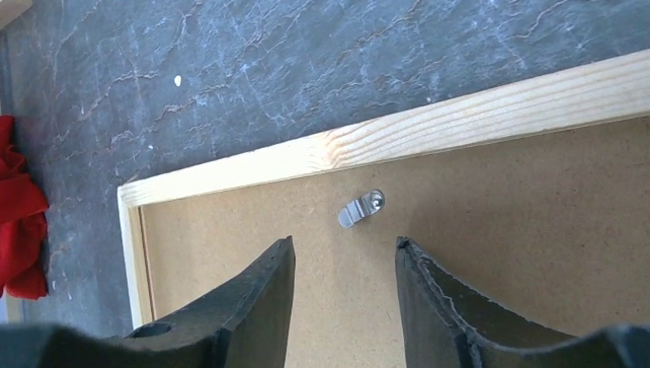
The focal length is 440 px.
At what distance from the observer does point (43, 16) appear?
1.403 feet

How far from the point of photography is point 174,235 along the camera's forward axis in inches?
10.46

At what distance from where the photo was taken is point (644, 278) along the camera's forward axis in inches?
4.36

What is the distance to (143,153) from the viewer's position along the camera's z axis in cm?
30.6

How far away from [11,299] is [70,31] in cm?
35.7

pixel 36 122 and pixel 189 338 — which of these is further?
pixel 36 122

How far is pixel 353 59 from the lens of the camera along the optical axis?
175 mm

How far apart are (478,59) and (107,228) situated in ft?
1.05

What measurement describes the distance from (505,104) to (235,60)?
0.497ft

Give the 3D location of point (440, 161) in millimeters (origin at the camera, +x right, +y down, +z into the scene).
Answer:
(40, -7, 147)

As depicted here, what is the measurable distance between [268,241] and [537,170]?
124 mm

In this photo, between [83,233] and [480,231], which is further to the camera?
[83,233]

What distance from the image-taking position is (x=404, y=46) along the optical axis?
0.522 ft

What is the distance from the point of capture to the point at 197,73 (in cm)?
25.3

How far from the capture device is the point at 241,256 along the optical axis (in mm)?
222

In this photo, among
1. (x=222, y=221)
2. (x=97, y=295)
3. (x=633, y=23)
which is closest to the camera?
(x=633, y=23)

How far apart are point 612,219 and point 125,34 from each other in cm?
31.4

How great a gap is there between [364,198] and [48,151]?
402mm

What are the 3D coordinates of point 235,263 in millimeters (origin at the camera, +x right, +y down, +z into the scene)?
(-45, 41, 225)

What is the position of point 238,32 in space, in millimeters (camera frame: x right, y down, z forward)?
(-43, -76, 225)

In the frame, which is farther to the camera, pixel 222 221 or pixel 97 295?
pixel 97 295

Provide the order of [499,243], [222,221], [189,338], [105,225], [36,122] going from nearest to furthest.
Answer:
[189,338]
[499,243]
[222,221]
[105,225]
[36,122]

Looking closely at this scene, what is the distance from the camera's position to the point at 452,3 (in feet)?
0.48
